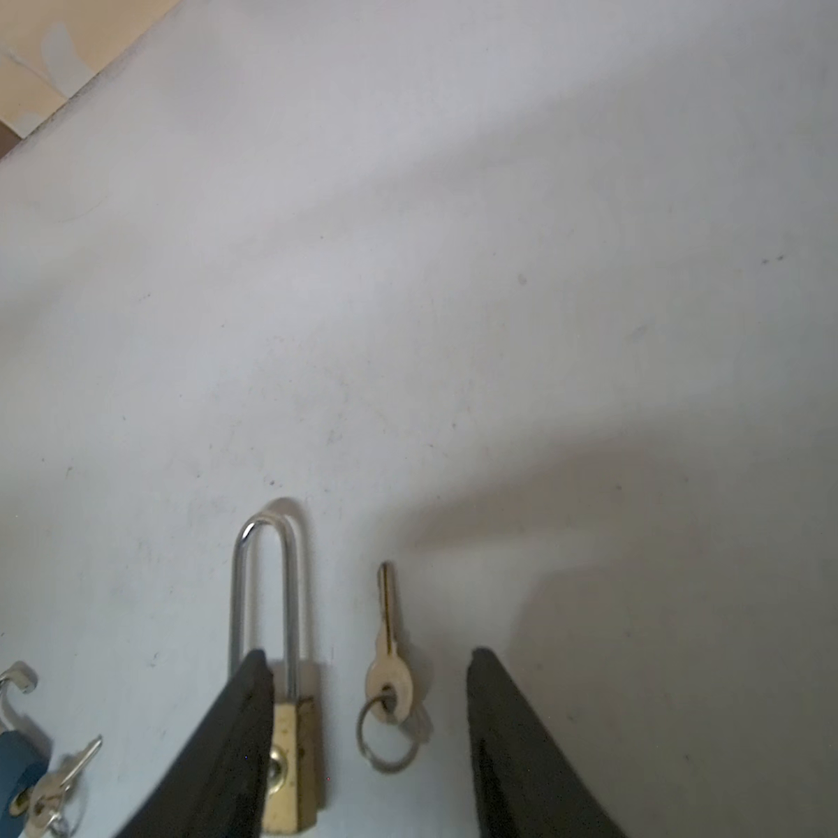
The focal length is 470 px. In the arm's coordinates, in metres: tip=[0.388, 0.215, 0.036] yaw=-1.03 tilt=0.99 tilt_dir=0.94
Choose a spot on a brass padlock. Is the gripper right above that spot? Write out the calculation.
Brass padlock: at (290, 801)
Going straight down, the gripper lands at: (420, 665)
Offset right in the picture: about -0.031 m
Offset up in the picture: about -0.028 m
Picture right, in the arm's axes = (cos(yaw), sin(yaw)) = (cos(-1.03), sin(-1.03)) = (0.515, -0.857)
Picture up, in the arm's axes = (-sin(yaw), cos(yaw)) = (0.857, 0.515)
Move = offset right * picture right + offset up * picture up = -0.031 * (0.515, -0.857) + (-0.028) * (0.857, 0.515) = (-0.040, 0.012) m
Target = tip + move = (0.388, 0.215) + (-0.040, 0.012) = (0.348, 0.227) m
Distance to move = sqrt((-0.040)^2 + 0.012^2) = 0.042 m
Lined up (within 0.02 m)? 0.042 >= 0.02, so no
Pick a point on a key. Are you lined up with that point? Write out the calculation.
Key: at (387, 673)
Going straight down, the gripper lands at: (420, 665)
Offset right in the picture: about -0.007 m
Offset up in the picture: about -0.002 m
Picture right, in the arm's axes = (cos(yaw), sin(yaw)) = (cos(-1.03), sin(-1.03)) = (0.515, -0.857)
Picture up, in the arm's axes = (-sin(yaw), cos(yaw)) = (0.857, 0.515)
Move = offset right * picture right + offset up * picture up = -0.007 * (0.515, -0.857) + (-0.002) * (0.857, 0.515) = (-0.005, 0.005) m
Target = tip + move = (0.388, 0.215) + (-0.005, 0.005) = (0.383, 0.220) m
Distance to move = sqrt((-0.005)^2 + 0.005^2) = 0.007 m
Lined up (within 0.02 m)? 0.007 < 0.02, so yes
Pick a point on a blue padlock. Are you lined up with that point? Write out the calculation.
Blue padlock: at (15, 763)
Going straight down, the gripper lands at: (420, 665)
Offset right in the picture: about -0.160 m
Offset up in the picture: about -0.035 m
Picture right, in the arm's axes = (cos(yaw), sin(yaw)) = (cos(-1.03), sin(-1.03)) = (0.515, -0.857)
Picture up, in the arm's axes = (-sin(yaw), cos(yaw)) = (0.857, 0.515)
Move = offset right * picture right + offset up * picture up = -0.160 * (0.515, -0.857) + (-0.035) * (0.857, 0.515) = (-0.112, 0.119) m
Target = tip + move = (0.388, 0.215) + (-0.112, 0.119) = (0.276, 0.334) m
Distance to move = sqrt((-0.112)^2 + 0.119^2) = 0.163 m
Lined up (within 0.02 m)? 0.163 >= 0.02, so no
